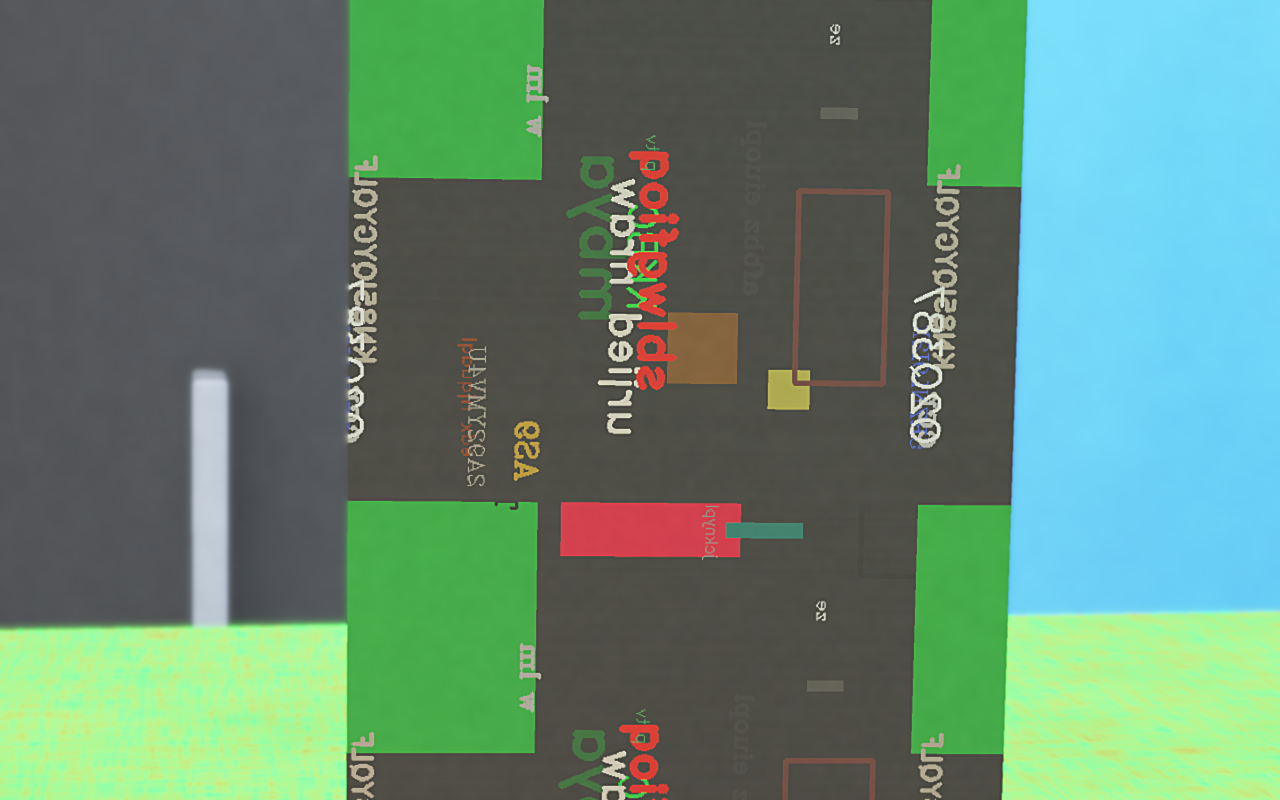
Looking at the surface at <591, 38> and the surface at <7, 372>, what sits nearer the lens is the surface at <591, 38>.
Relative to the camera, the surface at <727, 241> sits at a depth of 37.4 centimetres.
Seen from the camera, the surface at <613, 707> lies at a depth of 38.0 centimetres.
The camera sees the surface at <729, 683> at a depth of 38.1 centimetres.
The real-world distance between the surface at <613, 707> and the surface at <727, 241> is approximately 6.6 centimetres.
